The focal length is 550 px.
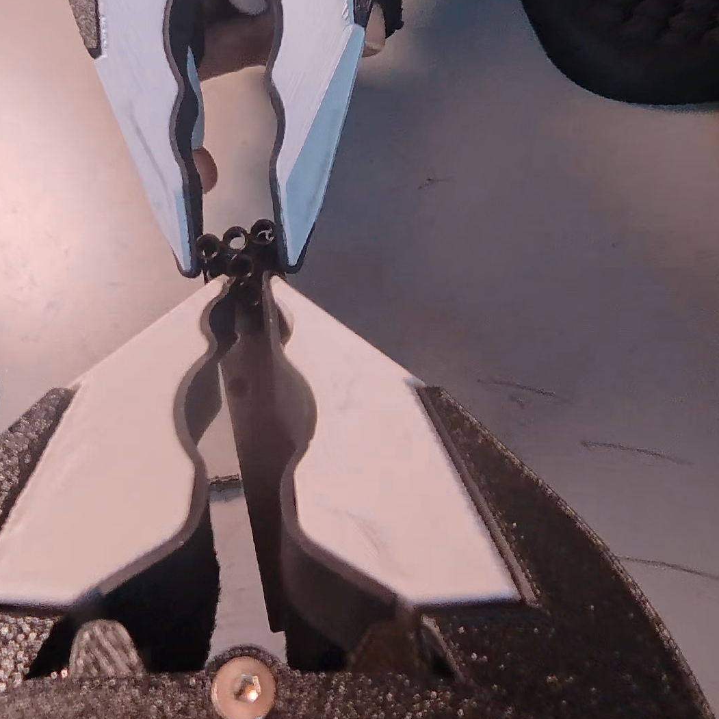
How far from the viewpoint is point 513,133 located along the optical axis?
0.881 ft

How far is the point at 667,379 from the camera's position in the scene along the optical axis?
231mm

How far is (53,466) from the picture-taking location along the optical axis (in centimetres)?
7.5

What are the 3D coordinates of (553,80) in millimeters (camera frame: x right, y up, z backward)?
(90, 135, -283)

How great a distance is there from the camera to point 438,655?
0.210 ft

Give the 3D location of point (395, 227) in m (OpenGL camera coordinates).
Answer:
(0.013, 0.057, -0.242)

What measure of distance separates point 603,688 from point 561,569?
0.045 ft

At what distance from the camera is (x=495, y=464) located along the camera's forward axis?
0.09m

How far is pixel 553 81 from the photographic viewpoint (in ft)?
0.93

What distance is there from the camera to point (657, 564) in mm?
204

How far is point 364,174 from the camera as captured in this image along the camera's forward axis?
0.25 meters

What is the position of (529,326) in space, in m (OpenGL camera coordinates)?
(0.064, 0.013, -0.232)

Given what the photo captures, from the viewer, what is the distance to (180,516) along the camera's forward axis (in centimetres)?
7.1
